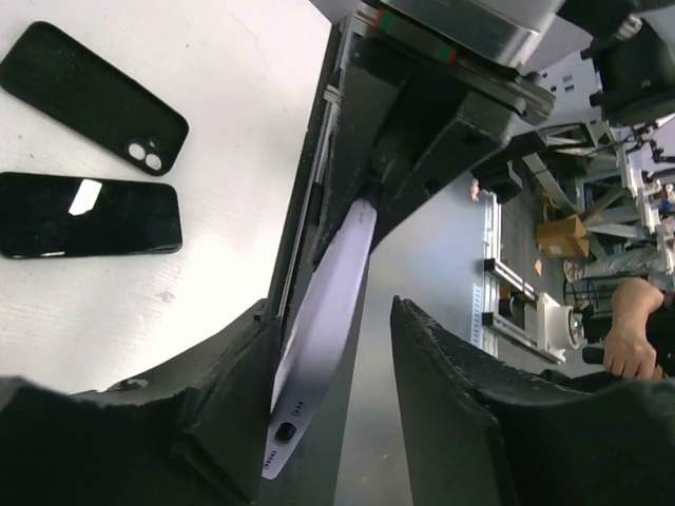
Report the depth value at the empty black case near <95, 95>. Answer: 388 millimetres
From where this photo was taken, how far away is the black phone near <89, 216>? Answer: 364 millimetres
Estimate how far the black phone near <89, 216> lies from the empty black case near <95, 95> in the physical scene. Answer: 120 millimetres
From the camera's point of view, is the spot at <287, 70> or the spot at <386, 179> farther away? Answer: The spot at <287, 70>
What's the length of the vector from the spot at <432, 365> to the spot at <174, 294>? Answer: 373 millimetres
